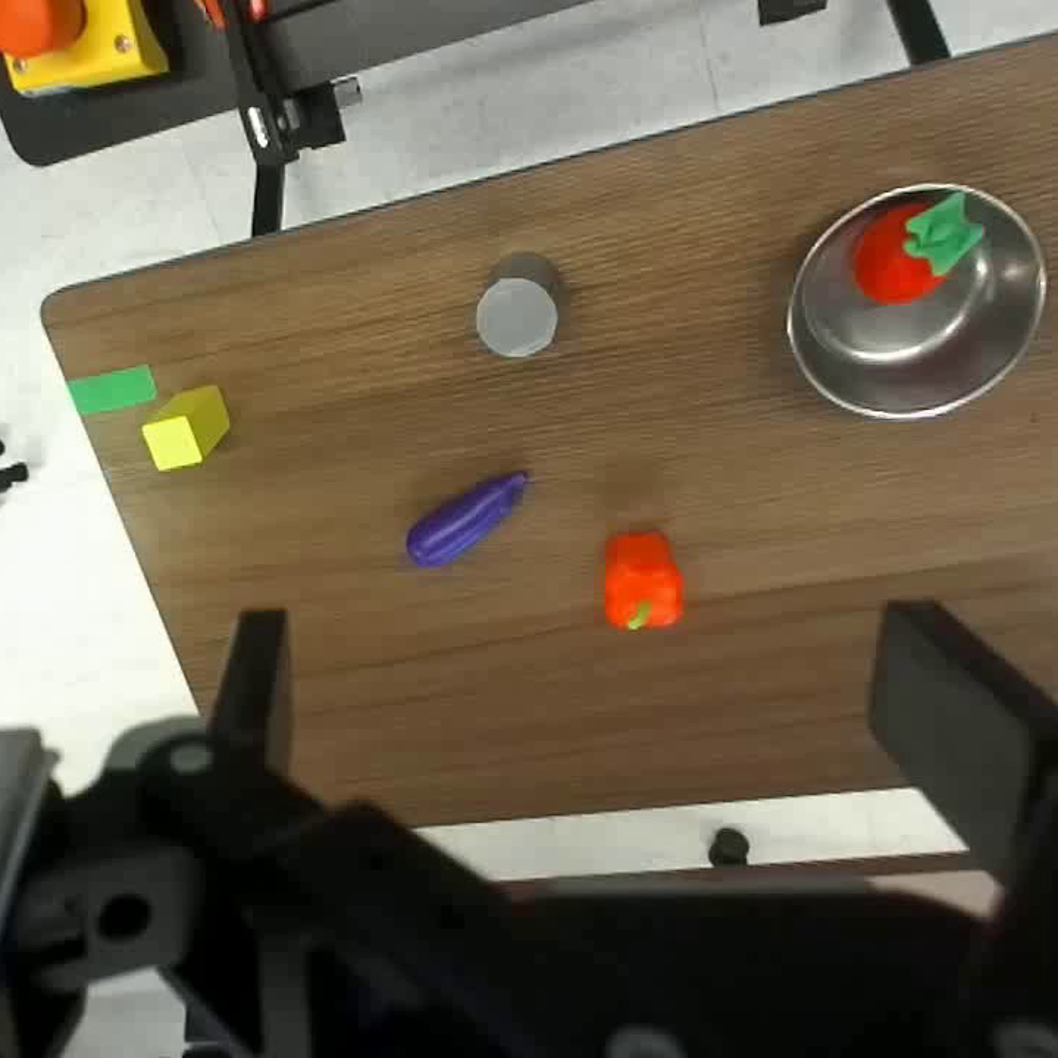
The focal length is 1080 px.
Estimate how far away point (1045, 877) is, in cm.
9.0
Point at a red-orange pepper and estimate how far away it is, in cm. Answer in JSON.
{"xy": [642, 579], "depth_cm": 63.4}
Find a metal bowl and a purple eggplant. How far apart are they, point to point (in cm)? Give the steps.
Metal bowl: at (916, 373), depth ≈ 58.7 cm
Purple eggplant: at (468, 517), depth ≈ 66.2 cm
Difference in the image plane ≈ 25.1 cm
Depth difference = 66.2 - 58.7 = 7.5 cm
Total distance = √(difference in the image plane² + depth difference²) = √(25.1² + 7.5²) = 26.2 cm
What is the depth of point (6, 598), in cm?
166.3
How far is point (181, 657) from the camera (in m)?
0.786
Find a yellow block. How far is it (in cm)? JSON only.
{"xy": [187, 428], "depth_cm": 63.5}
